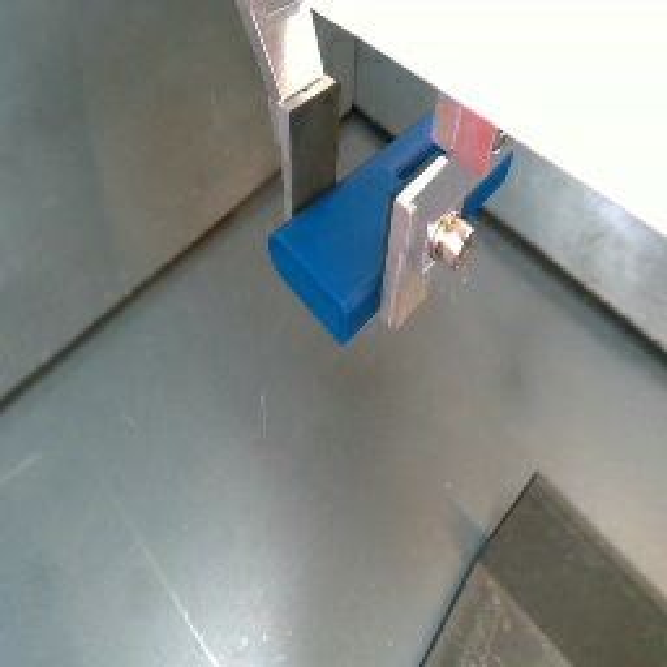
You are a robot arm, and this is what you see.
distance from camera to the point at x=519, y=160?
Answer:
around 262 mm
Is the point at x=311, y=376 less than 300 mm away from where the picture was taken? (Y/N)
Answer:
Y
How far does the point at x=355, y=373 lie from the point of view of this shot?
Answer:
around 228 mm
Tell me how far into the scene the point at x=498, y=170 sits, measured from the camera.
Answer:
around 173 mm
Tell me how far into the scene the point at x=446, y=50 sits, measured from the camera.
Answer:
around 75 mm
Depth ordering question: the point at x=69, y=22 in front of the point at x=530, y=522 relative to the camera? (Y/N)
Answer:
N
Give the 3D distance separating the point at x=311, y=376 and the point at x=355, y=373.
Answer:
around 25 mm
